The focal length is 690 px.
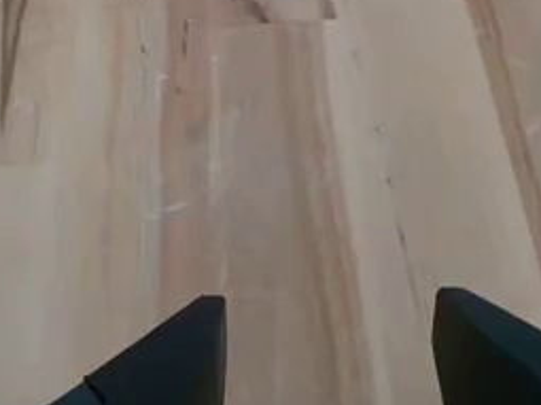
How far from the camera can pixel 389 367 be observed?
0.572ft

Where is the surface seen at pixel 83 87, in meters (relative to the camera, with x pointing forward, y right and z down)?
(0.228, -0.062, -0.038)

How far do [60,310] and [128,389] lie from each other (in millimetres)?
124

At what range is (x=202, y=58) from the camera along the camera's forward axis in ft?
0.76

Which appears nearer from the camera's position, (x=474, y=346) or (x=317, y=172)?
(x=474, y=346)

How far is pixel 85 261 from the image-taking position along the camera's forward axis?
19.4 cm

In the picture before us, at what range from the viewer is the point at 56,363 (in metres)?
0.18

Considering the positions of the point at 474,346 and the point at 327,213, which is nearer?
the point at 474,346

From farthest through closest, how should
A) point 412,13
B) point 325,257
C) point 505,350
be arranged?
point 412,13
point 325,257
point 505,350

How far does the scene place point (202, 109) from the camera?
22.1 centimetres

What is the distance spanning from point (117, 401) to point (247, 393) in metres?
0.11

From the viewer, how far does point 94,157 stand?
213mm

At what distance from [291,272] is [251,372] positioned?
30 millimetres

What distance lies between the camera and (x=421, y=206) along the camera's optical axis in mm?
198

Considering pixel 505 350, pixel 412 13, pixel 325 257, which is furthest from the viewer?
pixel 412 13

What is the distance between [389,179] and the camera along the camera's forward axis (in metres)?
0.20

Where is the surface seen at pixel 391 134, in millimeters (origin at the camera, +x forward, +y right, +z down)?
(212, 37, -21)

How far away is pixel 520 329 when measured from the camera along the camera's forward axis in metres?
0.09

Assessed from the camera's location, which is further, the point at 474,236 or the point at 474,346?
the point at 474,236

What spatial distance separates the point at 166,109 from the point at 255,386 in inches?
3.75

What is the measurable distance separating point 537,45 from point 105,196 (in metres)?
0.15

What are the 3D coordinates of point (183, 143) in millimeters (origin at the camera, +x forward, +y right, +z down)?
(214, -27, -18)

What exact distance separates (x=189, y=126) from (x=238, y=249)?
0.05 metres
